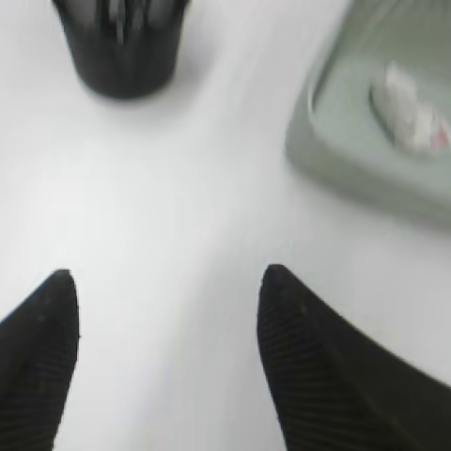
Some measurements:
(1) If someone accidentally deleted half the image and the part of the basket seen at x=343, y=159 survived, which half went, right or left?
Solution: left
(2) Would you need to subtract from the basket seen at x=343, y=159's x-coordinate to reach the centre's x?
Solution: yes
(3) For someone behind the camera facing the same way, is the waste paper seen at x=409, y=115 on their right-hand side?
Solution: yes
